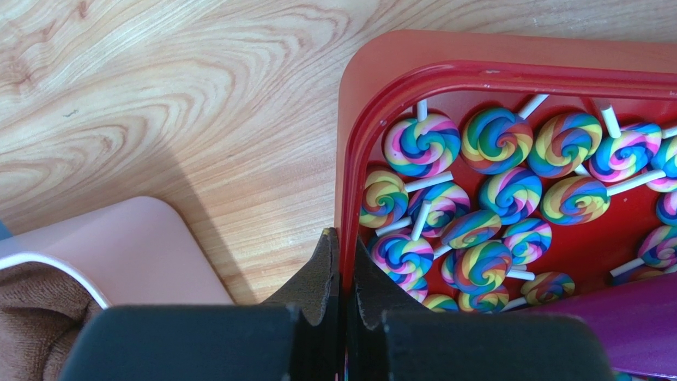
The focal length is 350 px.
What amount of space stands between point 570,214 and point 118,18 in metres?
0.252

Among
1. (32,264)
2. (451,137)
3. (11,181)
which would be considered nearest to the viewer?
(451,137)

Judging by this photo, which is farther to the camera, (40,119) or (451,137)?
(40,119)

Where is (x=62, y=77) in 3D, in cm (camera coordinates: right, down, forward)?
(-17.0, -7.0, 22.1)

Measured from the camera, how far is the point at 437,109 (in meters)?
0.138

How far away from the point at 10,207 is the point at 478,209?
0.343 meters

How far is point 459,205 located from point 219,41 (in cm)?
15.1

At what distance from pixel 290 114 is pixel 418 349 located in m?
0.184

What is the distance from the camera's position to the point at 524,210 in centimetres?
15.2

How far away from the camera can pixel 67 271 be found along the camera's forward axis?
0.167m

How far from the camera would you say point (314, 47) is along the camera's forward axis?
0.604ft

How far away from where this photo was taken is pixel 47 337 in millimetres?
182

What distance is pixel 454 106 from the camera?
13.9 cm

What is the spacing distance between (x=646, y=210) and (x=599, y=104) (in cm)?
6.1

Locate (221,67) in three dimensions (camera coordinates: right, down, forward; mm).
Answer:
(-65, -68, 198)

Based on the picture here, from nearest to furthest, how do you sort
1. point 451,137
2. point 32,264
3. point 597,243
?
point 451,137 → point 597,243 → point 32,264

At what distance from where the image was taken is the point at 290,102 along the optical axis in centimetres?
19.9

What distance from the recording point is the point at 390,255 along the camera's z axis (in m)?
0.157

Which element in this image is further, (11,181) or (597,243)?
(11,181)

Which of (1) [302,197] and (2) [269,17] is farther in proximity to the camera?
(1) [302,197]

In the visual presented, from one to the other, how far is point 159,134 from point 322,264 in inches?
6.85

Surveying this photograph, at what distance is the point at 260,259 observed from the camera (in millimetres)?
255

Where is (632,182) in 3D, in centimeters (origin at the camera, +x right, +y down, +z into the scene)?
(12.8, -0.4, 15.0)
